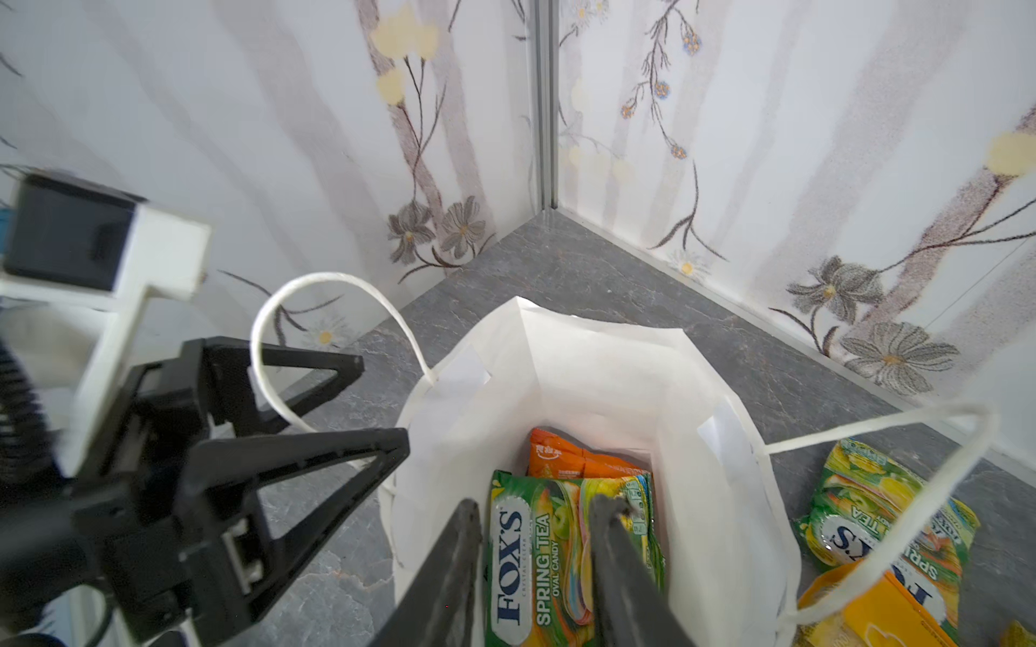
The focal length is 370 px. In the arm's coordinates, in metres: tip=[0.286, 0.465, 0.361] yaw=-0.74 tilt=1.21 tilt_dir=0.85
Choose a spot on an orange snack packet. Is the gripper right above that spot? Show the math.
Orange snack packet: pixel (559, 459)
Going straight down, the gripper lands at: (553, 619)
Gap right in the picture ≈ 0.012 m
Gap up in the picture ≈ 0.116 m
Picture right, in the arm's axes = (cos(yaw), sin(yaw)) = (cos(-0.74), sin(-0.74)) = (0.738, -0.674)
Picture up, in the arm's axes = (-sin(yaw), cos(yaw)) = (0.674, 0.738)
Move = gap right × picture right + gap up × picture up = 0.012 × (0.738, -0.674) + 0.116 × (0.674, 0.738) = (0.087, 0.078) m
Goal = tip + move = (0.286, 0.465) + (0.087, 0.078) = (0.373, 0.543) m
Length of the move = √(0.087² + 0.078²) = 0.117 m
Lined up (within 0.02 m)? 0.117 ≥ 0.02, so no
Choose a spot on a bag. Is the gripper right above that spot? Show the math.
Bag: pixel (653, 387)
Going straight down, the gripper lands at: (553, 619)
Gap right in the picture ≈ 0.084 m
Gap up in the picture ≈ 0.120 m
Picture right, in the arm's axes = (cos(yaw), sin(yaw)) = (cos(-0.74), sin(-0.74)) = (0.738, -0.674)
Picture up, in the arm's axes = (-sin(yaw), cos(yaw)) = (0.674, 0.738)
Move = gap right × picture right + gap up × picture up = 0.084 × (0.738, -0.674) + 0.120 × (0.674, 0.738) = (0.143, 0.032) m
Goal = tip + move = (0.286, 0.465) + (0.143, 0.032) = (0.429, 0.497) m
Length of the move = √(0.143² + 0.032²) = 0.147 m
Lined up (within 0.02 m)? 0.147 ≥ 0.02, so no
